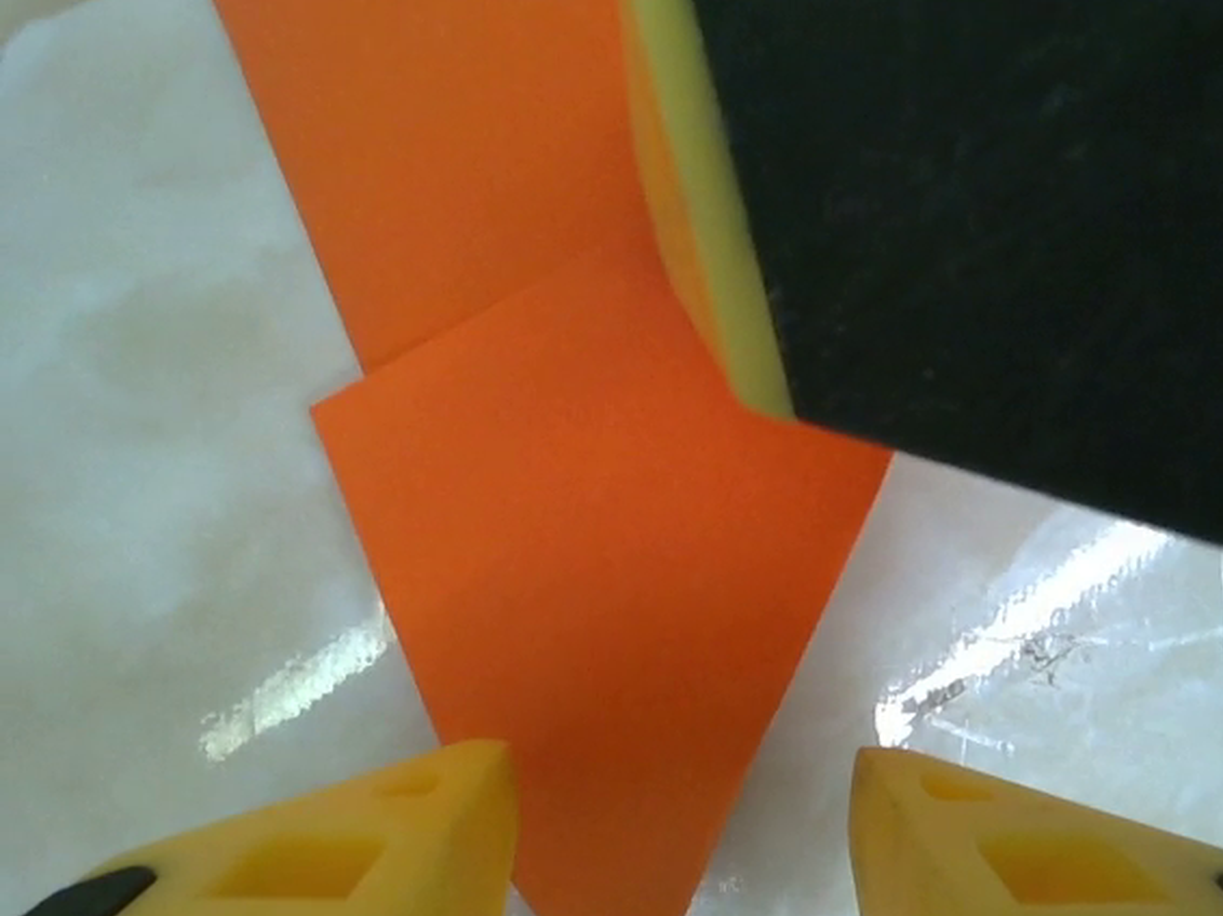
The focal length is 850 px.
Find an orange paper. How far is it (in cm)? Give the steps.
Position in the image: (608, 549)
Opposite edges: (433, 718), (875, 486)
Size in pixels = √((875 - 433)² + (718 - 486)²) = 499 px
True size ≈ 6.6 cm
Distance from the camera = focal length · true size / size in pixels = 850 · 6.6 / 499 = 11.2 cm
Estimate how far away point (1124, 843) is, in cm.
6.8
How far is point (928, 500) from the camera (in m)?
0.12
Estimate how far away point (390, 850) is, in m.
0.07
